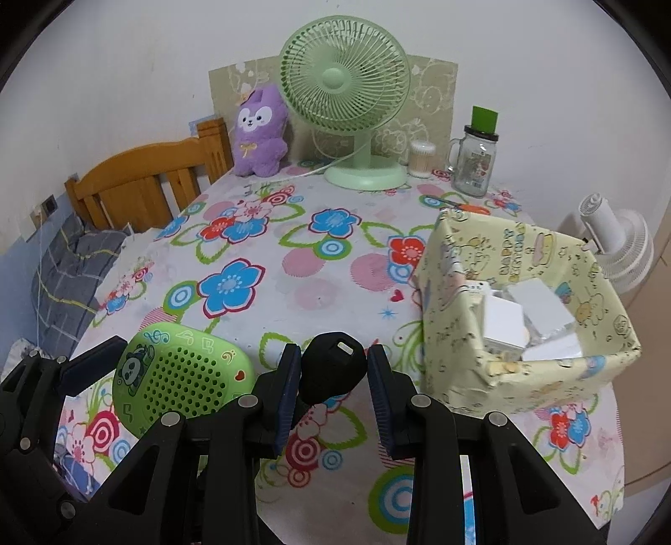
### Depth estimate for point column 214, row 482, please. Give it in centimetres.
4.4 cm or so.

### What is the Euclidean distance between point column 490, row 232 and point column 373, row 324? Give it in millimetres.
I get 145 mm.

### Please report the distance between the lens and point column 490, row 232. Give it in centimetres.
20.7 cm, roughly.

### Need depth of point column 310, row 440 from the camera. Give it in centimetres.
17.3 cm or so.

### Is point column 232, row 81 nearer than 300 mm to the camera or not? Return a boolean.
False

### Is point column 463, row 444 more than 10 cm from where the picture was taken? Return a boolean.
False

